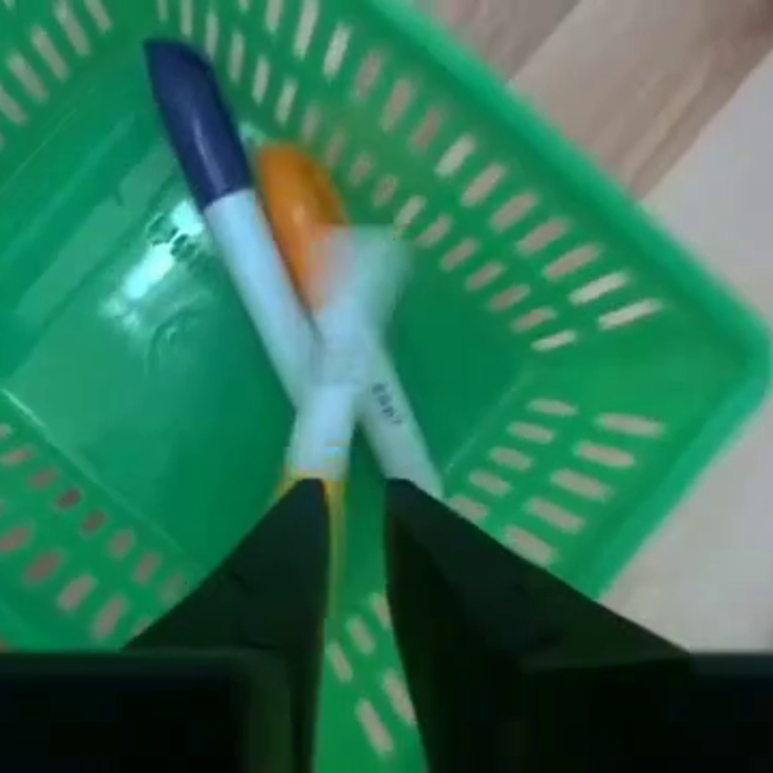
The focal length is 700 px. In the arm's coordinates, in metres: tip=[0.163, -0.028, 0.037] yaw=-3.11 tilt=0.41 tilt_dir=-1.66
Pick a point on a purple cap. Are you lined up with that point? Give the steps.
Purple cap: at (200, 129)
Spot straight below the gripper: (327, 490)
Offset right in the picture ≈ -0.028 m
Offset up in the picture ≈ 0.075 m
Picture right, in the arm's axes = (cos(yaw), sin(yaw)) = (cos(-3.11), sin(-3.11)) = (-1.000, -0.032)
Picture up, in the arm's axes = (-sin(yaw), cos(yaw)) = (0.032, -1.000)
Move = offset right × picture right + offset up × picture up = -0.028 × (-1.000, -0.032) + 0.075 × (0.032, -1.000) = (0.030, -0.074) m
Goal = tip + move = (0.163, -0.028) + (0.030, -0.074) = (0.193, -0.102) m
Length of the move = √(0.030² + (-0.074)²) = 0.080 m
Lined up (within 0.02 m)? 0.080 ≥ 0.02, so no
